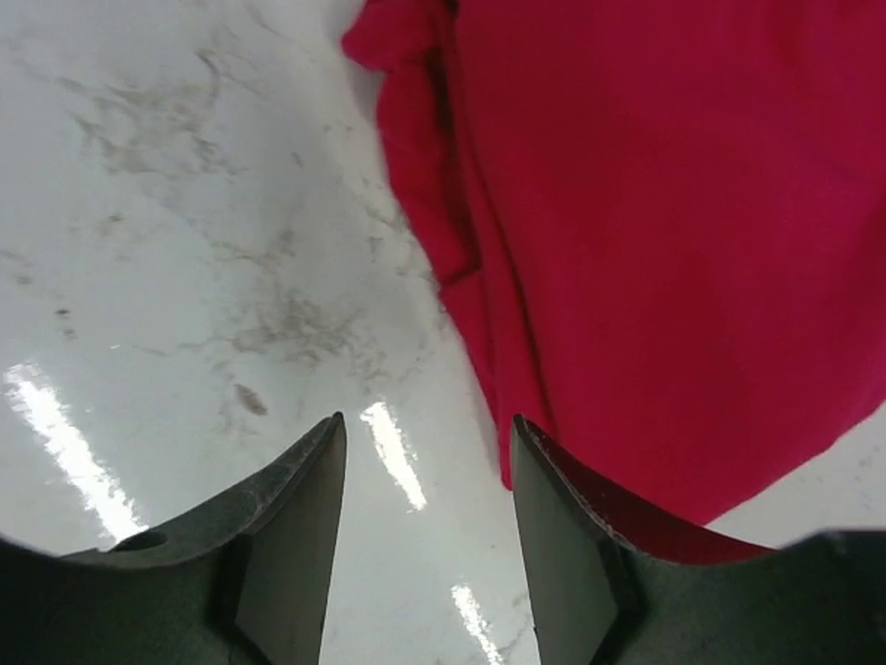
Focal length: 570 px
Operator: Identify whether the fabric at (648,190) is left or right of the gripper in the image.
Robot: From what I can see, right.
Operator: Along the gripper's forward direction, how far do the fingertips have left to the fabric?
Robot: Approx. 6.7 cm.
